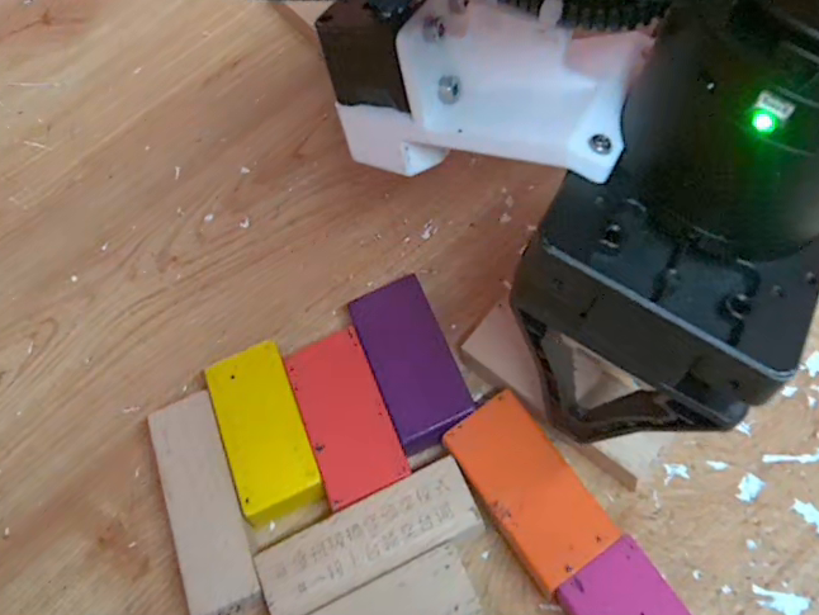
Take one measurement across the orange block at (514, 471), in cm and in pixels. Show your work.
Real size ≈ 5.9 cm
Edge pixels: (472, 415), (585, 565)
Apparent size = sqrt((585 - 472)^2 + (565 - 415)^2) = 188 px
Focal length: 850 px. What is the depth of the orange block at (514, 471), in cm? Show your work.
Distance from the camera = focal length * real size / apparent size = 850 * 5.9 / 188 = 26.7 cm
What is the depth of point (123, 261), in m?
0.374
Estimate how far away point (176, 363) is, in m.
0.347
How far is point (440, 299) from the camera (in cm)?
34.1
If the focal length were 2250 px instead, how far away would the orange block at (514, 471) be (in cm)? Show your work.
Distance from the camera = focal length * real size / apparent size = 2250 * 5.9 / 188 = 70.6 cm
